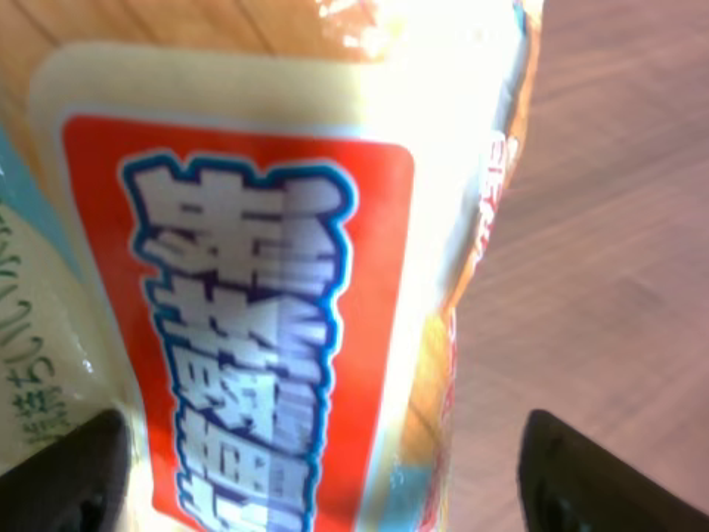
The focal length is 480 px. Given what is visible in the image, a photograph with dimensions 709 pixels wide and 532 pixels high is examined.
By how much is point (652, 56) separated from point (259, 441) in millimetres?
140

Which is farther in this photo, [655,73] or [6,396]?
[655,73]

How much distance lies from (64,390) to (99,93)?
0.053 m

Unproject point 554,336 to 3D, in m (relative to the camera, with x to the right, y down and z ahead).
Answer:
(0.060, 0.021, 0.149)

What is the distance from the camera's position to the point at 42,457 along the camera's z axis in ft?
0.225

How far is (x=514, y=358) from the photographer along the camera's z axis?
14.5cm

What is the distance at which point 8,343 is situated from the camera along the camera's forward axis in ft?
0.254

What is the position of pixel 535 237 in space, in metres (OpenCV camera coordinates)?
(0.049, -0.008, 0.135)

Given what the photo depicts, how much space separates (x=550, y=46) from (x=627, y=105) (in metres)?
0.032

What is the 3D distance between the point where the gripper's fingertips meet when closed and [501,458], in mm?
86

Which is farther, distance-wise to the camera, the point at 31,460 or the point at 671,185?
the point at 671,185

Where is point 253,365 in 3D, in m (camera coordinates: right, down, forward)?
(-0.016, 0.016, 0.074)

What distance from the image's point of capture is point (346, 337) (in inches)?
2.98

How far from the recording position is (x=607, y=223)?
14.5cm

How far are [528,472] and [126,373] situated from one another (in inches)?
2.77

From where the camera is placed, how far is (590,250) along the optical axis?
0.477 ft

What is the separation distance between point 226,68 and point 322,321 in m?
0.038

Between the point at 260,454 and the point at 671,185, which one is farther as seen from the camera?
the point at 671,185

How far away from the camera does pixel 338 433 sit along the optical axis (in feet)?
0.268

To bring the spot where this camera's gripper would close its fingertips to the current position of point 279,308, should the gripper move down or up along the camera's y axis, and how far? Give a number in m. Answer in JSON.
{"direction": "up", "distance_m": 0.028}

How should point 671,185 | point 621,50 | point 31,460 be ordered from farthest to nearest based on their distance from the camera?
point 671,185, point 621,50, point 31,460

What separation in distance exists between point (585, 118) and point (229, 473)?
12.2 centimetres

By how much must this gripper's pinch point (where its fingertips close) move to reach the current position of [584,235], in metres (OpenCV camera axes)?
(0.074, -0.043, 0.048)

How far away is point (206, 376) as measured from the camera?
0.247 feet

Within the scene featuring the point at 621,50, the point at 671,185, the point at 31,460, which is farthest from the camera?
the point at 671,185

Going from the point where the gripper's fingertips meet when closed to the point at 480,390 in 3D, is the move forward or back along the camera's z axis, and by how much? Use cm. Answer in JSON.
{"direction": "forward", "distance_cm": 4.8}

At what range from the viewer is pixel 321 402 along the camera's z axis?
78 millimetres
